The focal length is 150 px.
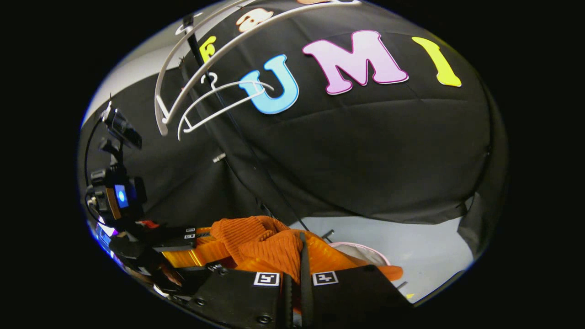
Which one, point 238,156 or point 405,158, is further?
point 238,156

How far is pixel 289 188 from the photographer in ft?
3.17

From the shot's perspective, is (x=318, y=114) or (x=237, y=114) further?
(x=237, y=114)

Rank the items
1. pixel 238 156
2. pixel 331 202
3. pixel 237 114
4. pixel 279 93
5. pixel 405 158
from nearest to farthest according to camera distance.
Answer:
pixel 405 158
pixel 279 93
pixel 237 114
pixel 331 202
pixel 238 156

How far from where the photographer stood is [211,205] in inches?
41.36

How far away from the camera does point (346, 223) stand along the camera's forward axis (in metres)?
0.97

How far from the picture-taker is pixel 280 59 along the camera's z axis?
1.515ft

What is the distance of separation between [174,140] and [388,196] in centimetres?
148.8

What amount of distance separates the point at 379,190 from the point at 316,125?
492mm

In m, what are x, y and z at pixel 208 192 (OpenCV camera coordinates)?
(-0.690, 0.224, 1.020)

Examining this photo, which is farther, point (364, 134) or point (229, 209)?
point (229, 209)

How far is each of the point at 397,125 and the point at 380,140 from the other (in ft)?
0.35

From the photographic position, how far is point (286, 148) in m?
0.76

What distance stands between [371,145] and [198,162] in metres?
1.13

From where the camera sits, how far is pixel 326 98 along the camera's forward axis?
511 mm

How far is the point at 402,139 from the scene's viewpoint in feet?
1.48

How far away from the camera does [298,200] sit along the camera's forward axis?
3.341 ft

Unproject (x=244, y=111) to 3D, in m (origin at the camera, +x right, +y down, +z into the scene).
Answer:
(-0.276, -0.359, 0.729)

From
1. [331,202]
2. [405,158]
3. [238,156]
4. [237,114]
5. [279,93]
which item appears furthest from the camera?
[238,156]

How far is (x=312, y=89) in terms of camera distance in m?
0.51

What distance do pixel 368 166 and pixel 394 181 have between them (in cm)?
16.5

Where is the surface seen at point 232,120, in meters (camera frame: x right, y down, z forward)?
(-0.247, -0.218, 0.528)

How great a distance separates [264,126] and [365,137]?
0.50m
